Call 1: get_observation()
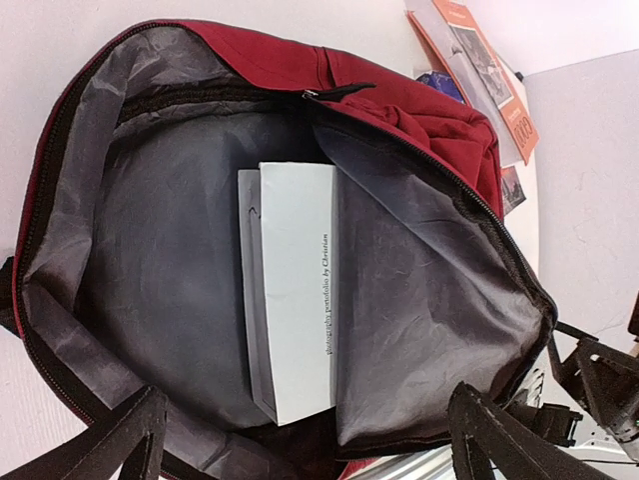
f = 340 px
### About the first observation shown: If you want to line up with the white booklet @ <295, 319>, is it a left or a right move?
left

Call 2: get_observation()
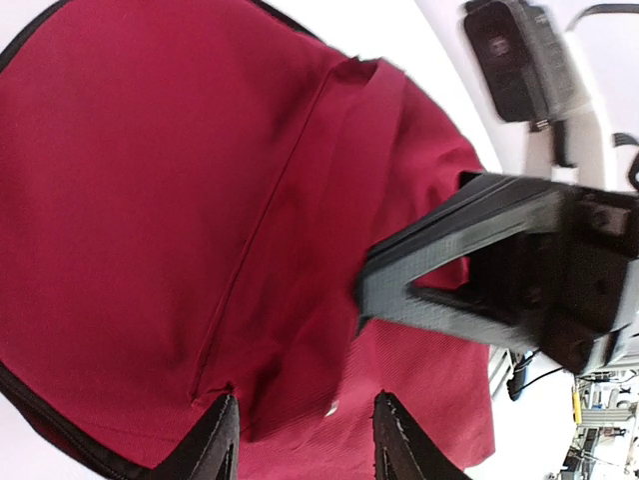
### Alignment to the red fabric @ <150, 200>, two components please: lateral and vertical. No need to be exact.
left 8 cm, up 4 cm

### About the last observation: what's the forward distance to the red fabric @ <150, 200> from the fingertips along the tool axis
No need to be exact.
8 cm

